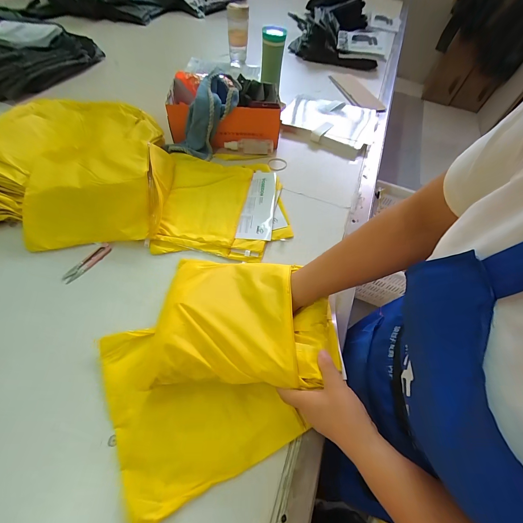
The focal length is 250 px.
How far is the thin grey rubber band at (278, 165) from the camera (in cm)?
73.4
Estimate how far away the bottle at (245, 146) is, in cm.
72.4
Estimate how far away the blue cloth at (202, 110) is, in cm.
69.0
